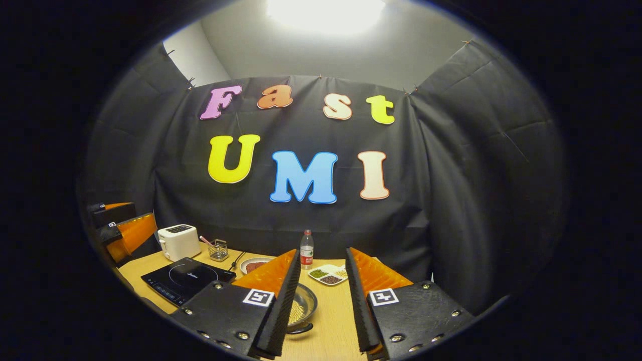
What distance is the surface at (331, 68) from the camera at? Close to 1657 millimeters.
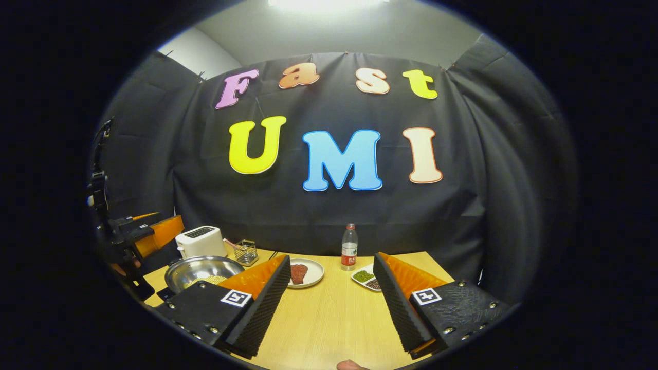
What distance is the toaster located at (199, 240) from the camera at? Close to 438 millimeters.
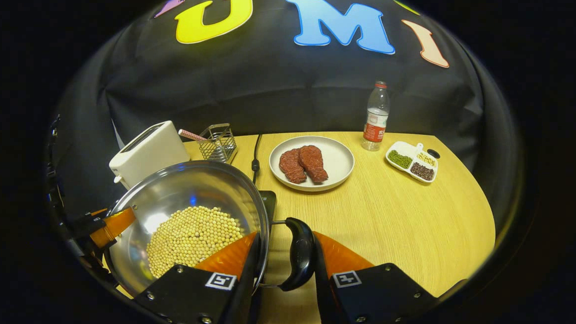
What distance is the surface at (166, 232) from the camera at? Close to 164 millimeters.
